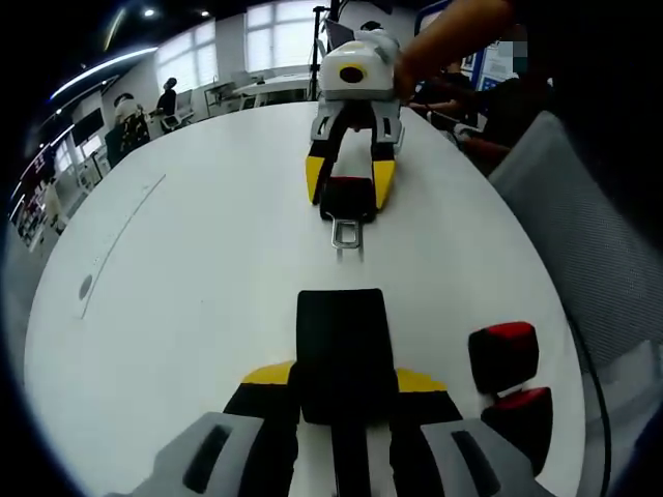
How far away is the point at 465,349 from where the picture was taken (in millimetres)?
134

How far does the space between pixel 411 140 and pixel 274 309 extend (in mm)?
387

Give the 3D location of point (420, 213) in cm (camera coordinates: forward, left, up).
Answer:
(21.9, -8.3, 5.5)

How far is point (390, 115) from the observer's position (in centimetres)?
18.8

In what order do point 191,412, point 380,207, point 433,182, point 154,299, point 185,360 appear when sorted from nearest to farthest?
1. point 191,412
2. point 185,360
3. point 154,299
4. point 380,207
5. point 433,182

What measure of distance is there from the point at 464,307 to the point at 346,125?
0.23m

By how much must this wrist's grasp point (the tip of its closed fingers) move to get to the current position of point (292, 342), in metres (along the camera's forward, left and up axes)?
(0.022, 0.037, 0.008)

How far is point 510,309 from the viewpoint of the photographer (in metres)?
0.15

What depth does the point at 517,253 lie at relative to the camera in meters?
0.19

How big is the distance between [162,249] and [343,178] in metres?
0.21

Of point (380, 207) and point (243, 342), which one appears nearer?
point (243, 342)

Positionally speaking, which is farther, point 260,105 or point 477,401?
point 260,105

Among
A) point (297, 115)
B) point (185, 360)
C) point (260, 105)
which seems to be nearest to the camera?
point (185, 360)

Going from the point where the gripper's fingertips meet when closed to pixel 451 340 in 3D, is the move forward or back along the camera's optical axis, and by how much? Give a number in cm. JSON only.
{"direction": "forward", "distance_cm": 2.3}

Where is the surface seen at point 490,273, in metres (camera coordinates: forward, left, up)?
(0.175, -0.141, -0.008)

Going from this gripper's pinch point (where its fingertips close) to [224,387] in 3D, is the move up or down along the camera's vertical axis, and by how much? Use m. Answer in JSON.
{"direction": "down", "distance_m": 0.023}

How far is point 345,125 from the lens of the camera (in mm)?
218

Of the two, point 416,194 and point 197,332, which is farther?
point 416,194

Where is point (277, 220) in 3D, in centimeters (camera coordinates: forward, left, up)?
(20.7, 6.5, 4.5)

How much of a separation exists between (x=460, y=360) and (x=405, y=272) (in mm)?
83

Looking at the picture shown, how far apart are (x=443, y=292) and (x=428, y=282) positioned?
0.02 m

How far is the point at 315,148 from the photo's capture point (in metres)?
0.21

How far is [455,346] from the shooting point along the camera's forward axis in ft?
0.45

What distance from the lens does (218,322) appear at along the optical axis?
0.14 metres

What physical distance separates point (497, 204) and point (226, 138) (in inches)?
20.96

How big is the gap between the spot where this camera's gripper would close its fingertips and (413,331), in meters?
0.06

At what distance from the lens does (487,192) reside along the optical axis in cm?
26.4
